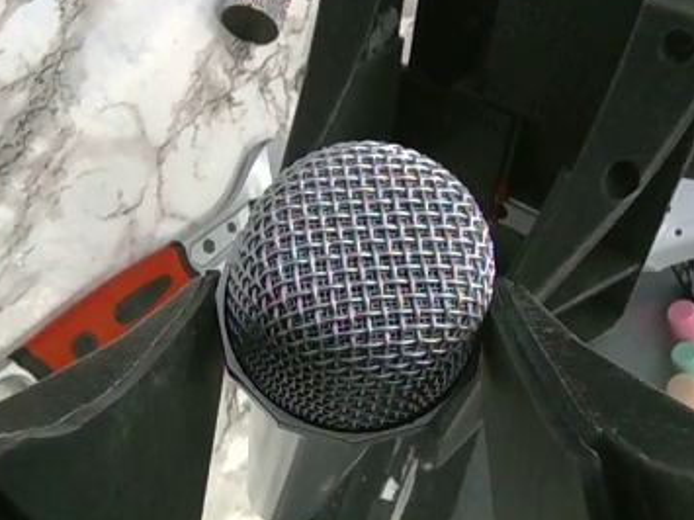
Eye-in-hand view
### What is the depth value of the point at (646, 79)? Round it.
17cm.

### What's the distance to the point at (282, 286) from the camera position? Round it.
11cm.

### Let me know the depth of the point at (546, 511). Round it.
9cm.

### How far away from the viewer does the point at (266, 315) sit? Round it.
11cm.

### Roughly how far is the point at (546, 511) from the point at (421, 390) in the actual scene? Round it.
3cm.

